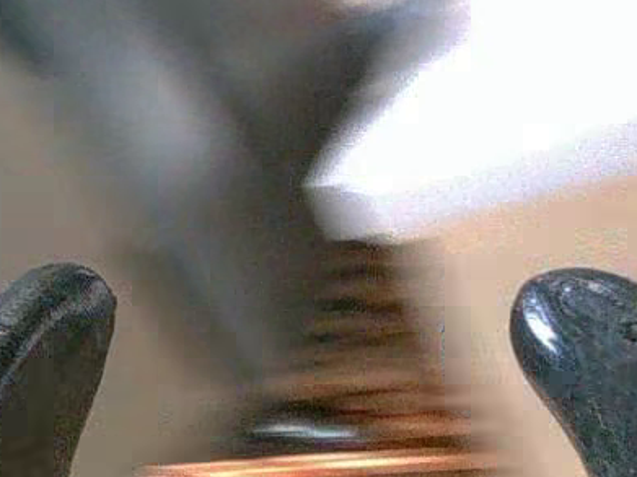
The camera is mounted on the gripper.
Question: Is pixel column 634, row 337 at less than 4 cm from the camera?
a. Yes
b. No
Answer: b

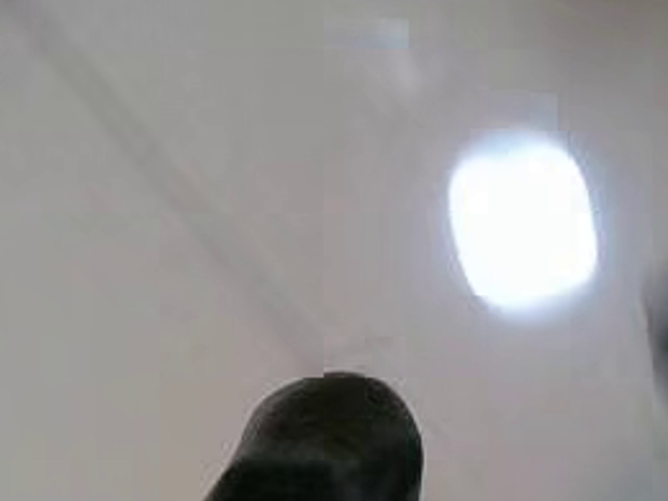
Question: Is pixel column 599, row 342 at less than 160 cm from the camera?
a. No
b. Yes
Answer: b

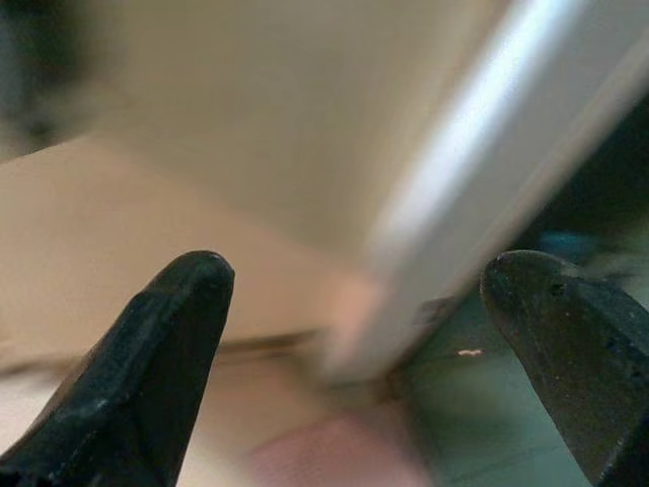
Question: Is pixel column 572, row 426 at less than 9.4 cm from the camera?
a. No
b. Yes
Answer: b

